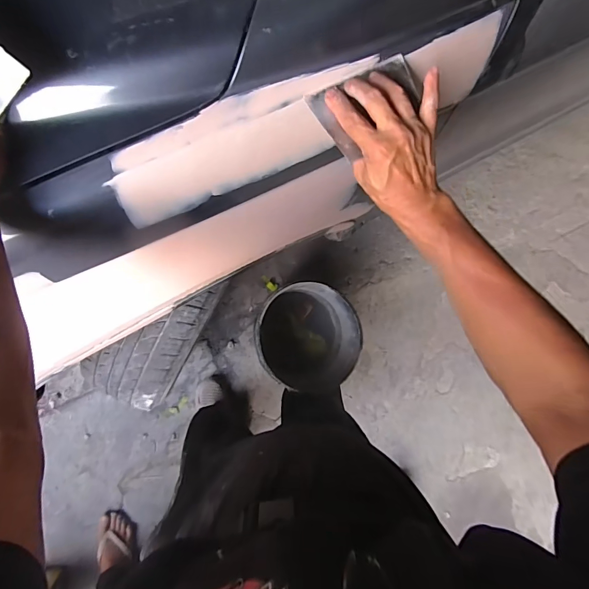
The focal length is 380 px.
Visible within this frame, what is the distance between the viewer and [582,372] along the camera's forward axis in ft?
1.137

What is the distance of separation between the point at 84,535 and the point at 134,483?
9.43 inches

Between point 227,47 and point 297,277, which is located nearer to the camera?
point 227,47

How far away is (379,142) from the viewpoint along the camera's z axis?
14.78 inches

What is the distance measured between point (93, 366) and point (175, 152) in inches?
22.33

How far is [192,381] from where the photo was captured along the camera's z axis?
1324 millimetres

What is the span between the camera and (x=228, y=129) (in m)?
0.393

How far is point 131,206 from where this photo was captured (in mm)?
397

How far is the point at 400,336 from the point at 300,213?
3.049ft

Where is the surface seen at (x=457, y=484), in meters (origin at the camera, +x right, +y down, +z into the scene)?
(0.528, 0.620, 1.418)

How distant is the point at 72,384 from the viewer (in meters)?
1.274

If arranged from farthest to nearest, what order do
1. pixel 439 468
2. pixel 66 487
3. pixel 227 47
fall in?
pixel 439 468, pixel 66 487, pixel 227 47

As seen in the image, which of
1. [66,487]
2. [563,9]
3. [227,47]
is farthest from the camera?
[66,487]

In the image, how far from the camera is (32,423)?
27.6cm

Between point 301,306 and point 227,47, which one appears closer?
point 227,47

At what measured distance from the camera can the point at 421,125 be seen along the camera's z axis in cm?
39.0

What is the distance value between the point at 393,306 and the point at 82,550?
4.407 ft

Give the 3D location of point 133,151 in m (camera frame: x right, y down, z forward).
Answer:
(-0.169, -0.149, 0.371)

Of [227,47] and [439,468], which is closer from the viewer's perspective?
[227,47]

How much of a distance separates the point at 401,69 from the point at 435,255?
21.2 centimetres

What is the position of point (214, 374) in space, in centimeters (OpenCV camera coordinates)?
(-28.6, 26.7, 133.2)

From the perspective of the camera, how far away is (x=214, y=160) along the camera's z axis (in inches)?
16.10

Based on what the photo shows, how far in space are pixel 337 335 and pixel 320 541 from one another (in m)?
1.003
